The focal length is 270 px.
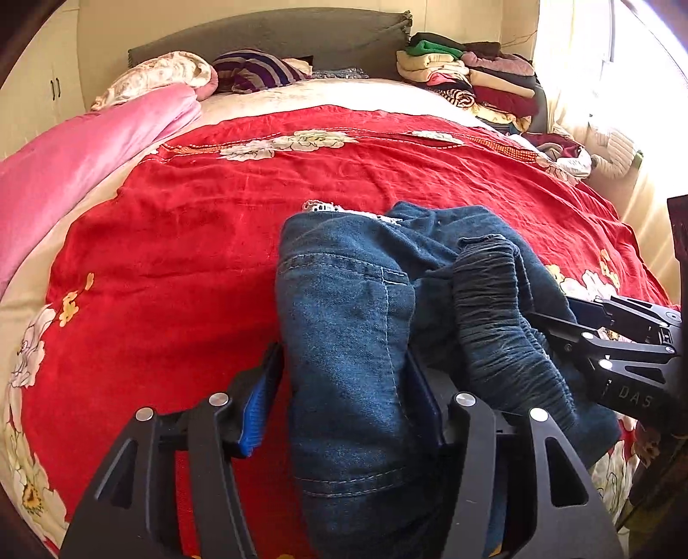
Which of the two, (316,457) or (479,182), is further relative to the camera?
(479,182)

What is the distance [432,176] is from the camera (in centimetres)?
28.0

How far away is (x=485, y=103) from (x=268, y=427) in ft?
6.016

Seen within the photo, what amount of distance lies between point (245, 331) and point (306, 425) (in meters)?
0.082

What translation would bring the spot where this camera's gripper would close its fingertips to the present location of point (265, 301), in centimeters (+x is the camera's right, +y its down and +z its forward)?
(-4.6, -2.4, 2.7)

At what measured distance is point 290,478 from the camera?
0.095 meters

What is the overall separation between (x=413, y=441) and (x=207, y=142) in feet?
1.630

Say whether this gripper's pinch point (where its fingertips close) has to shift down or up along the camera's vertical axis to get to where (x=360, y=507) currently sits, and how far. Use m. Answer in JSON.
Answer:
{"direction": "down", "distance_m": 0.036}

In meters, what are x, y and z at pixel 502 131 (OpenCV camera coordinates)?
(1.007, -0.947, 1.227)

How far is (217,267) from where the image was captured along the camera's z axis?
6.81 inches

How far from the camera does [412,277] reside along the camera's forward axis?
4.85 inches

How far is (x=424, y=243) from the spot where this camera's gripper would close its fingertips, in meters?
0.073

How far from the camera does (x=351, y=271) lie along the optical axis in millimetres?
110

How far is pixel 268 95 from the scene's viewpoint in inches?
33.34

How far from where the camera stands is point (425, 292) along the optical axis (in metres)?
0.112

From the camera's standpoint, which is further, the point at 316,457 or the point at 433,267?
the point at 433,267

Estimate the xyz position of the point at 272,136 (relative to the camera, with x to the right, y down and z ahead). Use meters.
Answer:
(-0.114, -0.242, 0.378)

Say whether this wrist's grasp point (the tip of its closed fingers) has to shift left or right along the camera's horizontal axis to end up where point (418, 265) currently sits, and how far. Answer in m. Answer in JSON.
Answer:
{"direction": "right", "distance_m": 0.038}

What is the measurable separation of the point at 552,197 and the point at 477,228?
0.243 meters

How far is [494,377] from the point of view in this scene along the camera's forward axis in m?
0.085

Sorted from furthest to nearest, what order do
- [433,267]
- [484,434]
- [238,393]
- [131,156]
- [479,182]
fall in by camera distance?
[131,156] → [479,182] → [433,267] → [238,393] → [484,434]

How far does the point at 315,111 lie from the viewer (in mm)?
475

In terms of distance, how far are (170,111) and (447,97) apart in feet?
4.606

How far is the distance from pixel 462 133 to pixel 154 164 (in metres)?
0.578

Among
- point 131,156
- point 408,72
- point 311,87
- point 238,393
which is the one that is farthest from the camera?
point 408,72

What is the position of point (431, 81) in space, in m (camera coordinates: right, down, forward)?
(0.533, -1.199, 1.162)

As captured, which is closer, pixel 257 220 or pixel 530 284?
pixel 530 284
